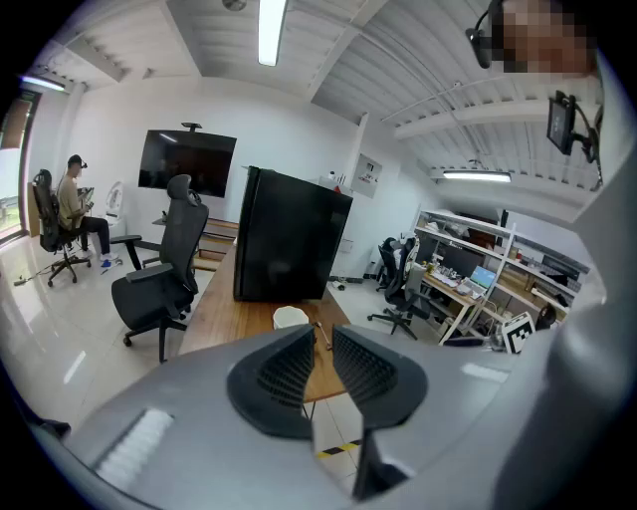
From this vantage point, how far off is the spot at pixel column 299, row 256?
0.55 m
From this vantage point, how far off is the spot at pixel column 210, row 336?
0.35 m
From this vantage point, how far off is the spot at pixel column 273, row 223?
0.47 m
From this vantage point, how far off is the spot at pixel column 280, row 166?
1.88 m
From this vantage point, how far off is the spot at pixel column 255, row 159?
1.74 m
